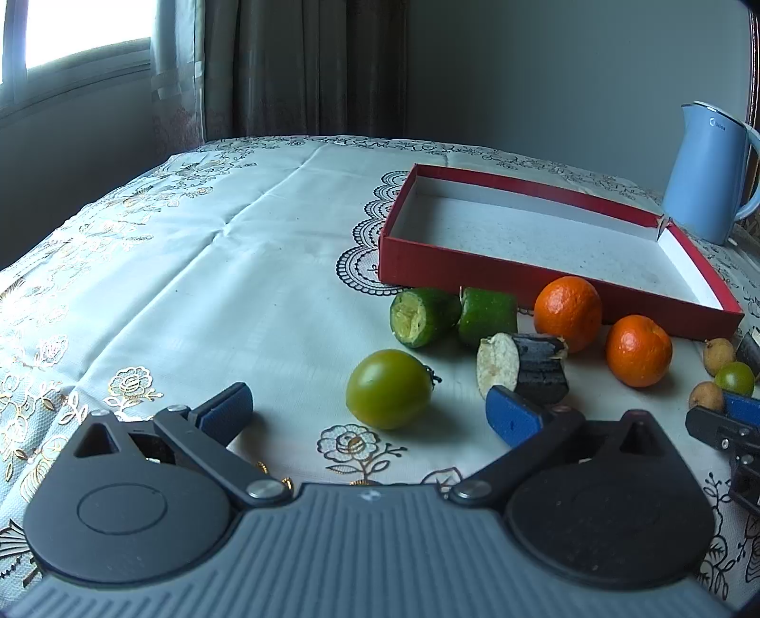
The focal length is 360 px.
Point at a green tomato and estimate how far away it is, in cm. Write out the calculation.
Location: (388, 388)
Edge pixels: (362, 422), (415, 357)
Size in pixels = √((415 − 362)² + (422 − 357)²) = 84 px
Physical size ≈ 3.4 cm
Distance from the camera = focal length × physical size / size in pixels = 360 × 3.4 / 84 = 14.6 cm
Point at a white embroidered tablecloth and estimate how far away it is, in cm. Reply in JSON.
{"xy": [190, 266], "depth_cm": 24.8}
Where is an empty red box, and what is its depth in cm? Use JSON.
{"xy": [475, 271], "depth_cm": 20.7}
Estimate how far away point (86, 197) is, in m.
0.600
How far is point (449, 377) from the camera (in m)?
0.171
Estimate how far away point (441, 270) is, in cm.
21.4
